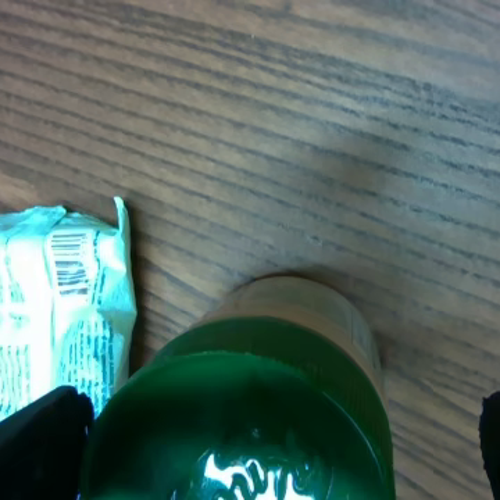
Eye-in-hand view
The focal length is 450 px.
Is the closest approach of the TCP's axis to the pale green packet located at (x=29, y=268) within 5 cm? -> no
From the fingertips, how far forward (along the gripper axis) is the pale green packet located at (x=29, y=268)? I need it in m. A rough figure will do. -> 0.07 m
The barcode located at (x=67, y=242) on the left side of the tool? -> yes
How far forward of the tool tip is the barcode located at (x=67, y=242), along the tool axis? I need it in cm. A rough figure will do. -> 7 cm
